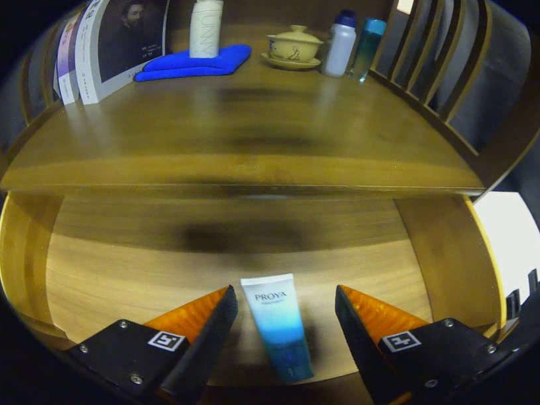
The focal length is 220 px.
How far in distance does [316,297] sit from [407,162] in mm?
157

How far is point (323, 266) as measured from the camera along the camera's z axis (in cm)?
20.1

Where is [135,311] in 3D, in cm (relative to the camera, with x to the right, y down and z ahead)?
(-13.5, 12.2, 15.5)

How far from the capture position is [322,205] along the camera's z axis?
249mm

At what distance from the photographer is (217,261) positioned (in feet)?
0.650

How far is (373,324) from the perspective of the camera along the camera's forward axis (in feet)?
0.279

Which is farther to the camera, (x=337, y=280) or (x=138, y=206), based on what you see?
(x=138, y=206)

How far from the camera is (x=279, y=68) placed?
249mm

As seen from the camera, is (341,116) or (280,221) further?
(280,221)

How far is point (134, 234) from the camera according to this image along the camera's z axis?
0.670 ft

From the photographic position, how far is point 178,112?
154mm

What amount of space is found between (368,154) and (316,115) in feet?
0.198

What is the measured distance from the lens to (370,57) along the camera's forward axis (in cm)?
23.8

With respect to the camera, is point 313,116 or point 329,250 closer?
point 313,116

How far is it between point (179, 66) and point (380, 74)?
322 mm

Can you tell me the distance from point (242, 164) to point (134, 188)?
0.066 metres

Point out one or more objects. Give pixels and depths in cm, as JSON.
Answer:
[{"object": "counter", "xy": [254, 144], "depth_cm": 13.3}, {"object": "open drawer", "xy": [122, 276], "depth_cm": 17.4}, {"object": "tube", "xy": [278, 322], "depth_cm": 15.4}, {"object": "cloth", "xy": [195, 64], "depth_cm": 20.2}]

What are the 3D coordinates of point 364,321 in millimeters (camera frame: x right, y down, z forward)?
(49, 73, 90)
